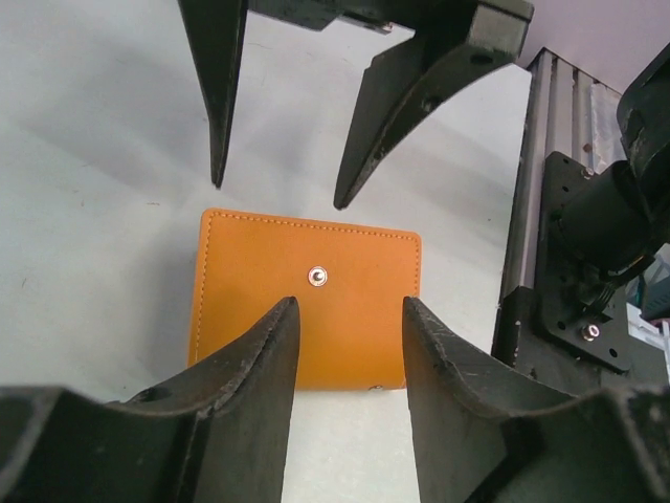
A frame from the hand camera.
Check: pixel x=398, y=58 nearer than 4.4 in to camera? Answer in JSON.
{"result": false}

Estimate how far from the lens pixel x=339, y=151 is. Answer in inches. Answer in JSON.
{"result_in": 12.6}

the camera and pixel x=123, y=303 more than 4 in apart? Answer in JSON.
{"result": true}

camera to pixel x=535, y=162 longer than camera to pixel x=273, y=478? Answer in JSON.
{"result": true}

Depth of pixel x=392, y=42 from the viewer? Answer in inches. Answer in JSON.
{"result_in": 16.8}

